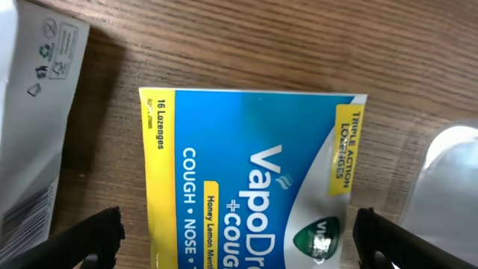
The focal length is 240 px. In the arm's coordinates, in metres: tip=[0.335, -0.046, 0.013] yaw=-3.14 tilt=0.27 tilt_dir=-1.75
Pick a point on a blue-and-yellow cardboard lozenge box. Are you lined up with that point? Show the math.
Blue-and-yellow cardboard lozenge box: at (251, 149)
Going straight down, the gripper lands at: (237, 221)
Error right in the picture ≈ 0.005 m
Error up in the picture ≈ 0.029 m
Picture right, in the arm's axes = (cos(yaw), sin(yaw)) = (cos(-3.14), sin(-3.14)) = (-1.000, -0.002)
Picture up, in the arm's axes = (-sin(yaw), cos(yaw)) = (0.002, -1.000)
Move = error right × picture right + error up × picture up = 0.005 × (-1.000, -0.002) + 0.029 × (0.002, -1.000) = (-0.005, -0.029) m
Target = tip + move = (0.335, -0.046) + (-0.005, -0.029) = (0.330, -0.075) m
Length of the move = √((-0.005)² + (-0.029)²) = 0.029 m
Lined up (within 0.02 m)? 0.029 ≥ 0.02, so no
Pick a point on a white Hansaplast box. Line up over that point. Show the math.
White Hansaplast box: at (43, 36)
Going straight down, the gripper lands at: (237, 221)
Error right in the picture ≈ -0.062 m
Error up in the picture ≈ 0.066 m
Picture right, in the arm's axes = (cos(yaw), sin(yaw)) = (cos(-3.14), sin(-3.14)) = (-1.000, -0.002)
Picture up, in the arm's axes = (-sin(yaw), cos(yaw)) = (0.002, -1.000)
Move = error right × picture right + error up × picture up = -0.062 × (-1.000, -0.002) + 0.066 × (0.002, -1.000) = (0.062, -0.066) m
Target = tip + move = (0.335, -0.046) + (0.062, -0.066) = (0.397, -0.112) m
Length of the move = √(0.062² + (-0.066)²) = 0.091 m
Lined up before the move (within 0.02 m)? 0.091 ≥ 0.02, so no
